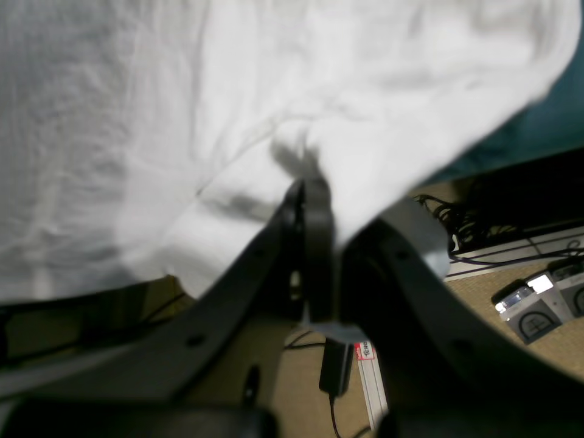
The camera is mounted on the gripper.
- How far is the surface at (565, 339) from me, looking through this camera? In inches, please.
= 26.7
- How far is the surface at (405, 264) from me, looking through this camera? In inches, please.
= 3.0
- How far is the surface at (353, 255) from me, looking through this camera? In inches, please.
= 3.7
